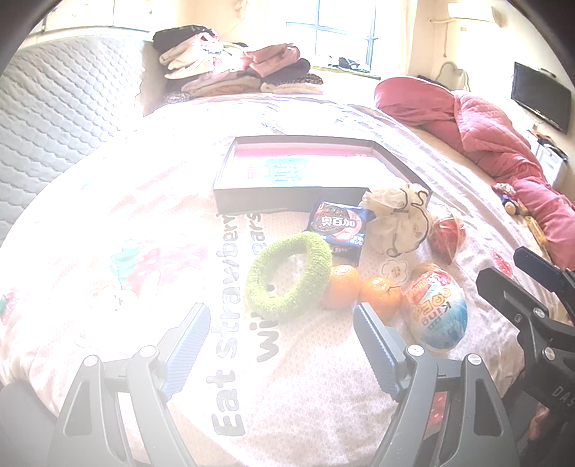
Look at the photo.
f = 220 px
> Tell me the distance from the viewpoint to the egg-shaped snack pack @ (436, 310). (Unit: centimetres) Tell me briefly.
12.7 centimetres or so.
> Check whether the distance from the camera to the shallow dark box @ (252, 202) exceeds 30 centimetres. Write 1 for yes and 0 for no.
0
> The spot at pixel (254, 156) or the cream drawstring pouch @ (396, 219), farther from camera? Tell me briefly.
The spot at pixel (254, 156) is the farther one.
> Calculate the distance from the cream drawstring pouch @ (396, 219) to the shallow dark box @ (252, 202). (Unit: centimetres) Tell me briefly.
About 16.3 centimetres, straight-line.
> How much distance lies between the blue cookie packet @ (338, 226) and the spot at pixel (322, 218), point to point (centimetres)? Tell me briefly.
Looks like 1.8 centimetres.
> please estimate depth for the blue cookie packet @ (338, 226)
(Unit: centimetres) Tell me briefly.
The blue cookie packet @ (338, 226) sits about 21.1 centimetres away.
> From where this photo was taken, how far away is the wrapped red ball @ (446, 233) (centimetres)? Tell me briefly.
It's 19.7 centimetres away.
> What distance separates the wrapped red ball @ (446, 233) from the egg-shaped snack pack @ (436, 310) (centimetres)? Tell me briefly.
That's roughly 11.5 centimetres.
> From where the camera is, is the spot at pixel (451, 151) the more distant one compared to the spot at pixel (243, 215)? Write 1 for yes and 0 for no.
1
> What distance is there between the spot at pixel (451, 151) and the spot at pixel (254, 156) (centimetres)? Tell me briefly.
~73.8 centimetres
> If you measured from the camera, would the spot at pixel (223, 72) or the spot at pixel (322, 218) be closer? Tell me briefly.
Pretty sure it's the spot at pixel (322, 218).
